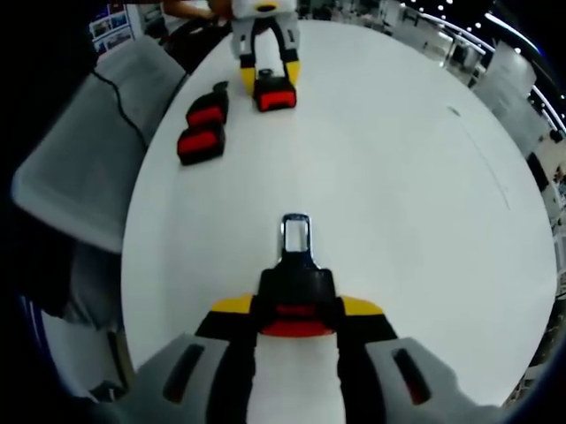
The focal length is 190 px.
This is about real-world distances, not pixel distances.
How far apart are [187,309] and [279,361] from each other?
0.279 feet

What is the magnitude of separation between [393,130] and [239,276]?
0.834 feet

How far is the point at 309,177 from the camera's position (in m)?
0.174

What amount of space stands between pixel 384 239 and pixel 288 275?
0.292ft

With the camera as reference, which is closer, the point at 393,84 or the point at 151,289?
the point at 151,289

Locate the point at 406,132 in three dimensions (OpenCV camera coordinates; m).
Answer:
(0.165, -0.120, 0.208)

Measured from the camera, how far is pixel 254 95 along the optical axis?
0.732 feet

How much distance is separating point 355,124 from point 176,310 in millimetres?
282

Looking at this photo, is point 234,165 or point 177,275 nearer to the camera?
point 177,275

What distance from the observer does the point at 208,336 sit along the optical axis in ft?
0.200

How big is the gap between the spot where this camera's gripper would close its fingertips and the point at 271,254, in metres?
0.041

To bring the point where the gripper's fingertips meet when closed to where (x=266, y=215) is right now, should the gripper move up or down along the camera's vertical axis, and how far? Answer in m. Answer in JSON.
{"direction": "up", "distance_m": 0.062}

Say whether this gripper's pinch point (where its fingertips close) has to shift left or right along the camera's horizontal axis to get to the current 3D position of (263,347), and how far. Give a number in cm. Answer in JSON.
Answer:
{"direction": "left", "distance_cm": 2.4}

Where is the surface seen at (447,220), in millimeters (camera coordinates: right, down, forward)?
(174, 5, 153)

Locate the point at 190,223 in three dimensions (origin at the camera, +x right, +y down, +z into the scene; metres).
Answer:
(-0.092, 0.007, 0.156)

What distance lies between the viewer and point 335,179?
0.172 meters

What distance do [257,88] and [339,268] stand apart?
0.235m

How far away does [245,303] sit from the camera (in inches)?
3.62

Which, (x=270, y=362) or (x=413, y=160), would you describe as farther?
(x=413, y=160)

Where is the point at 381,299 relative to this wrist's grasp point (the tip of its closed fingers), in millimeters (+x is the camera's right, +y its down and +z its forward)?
(70, 5, 1)

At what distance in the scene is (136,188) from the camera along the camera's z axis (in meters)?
0.176

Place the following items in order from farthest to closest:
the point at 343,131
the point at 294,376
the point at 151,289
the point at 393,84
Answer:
the point at 393,84 → the point at 343,131 → the point at 151,289 → the point at 294,376

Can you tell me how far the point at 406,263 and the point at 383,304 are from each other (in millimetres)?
42

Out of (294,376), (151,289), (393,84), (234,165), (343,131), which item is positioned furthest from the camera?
(393,84)

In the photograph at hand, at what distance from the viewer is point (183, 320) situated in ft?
0.394

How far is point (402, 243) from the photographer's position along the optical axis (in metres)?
0.145

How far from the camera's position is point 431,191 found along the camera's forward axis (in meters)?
0.168
